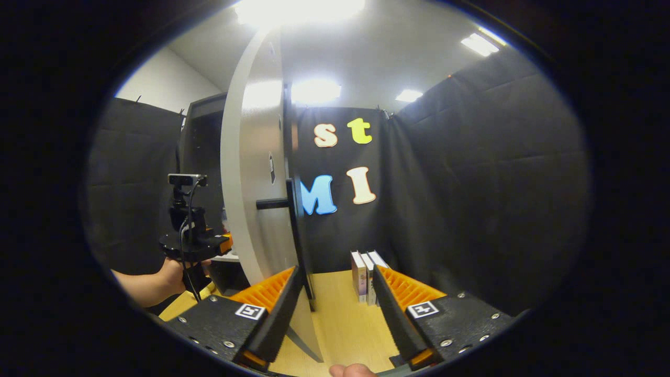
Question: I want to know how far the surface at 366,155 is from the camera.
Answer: ~127.3 centimetres.

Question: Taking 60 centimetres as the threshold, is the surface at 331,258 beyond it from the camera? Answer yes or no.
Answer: Yes.

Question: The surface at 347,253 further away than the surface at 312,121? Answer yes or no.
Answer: No.

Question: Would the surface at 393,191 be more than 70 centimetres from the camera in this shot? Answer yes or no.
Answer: Yes.

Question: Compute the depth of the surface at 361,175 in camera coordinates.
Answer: ~122.0 centimetres.

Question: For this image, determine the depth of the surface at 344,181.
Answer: ~118.7 centimetres.

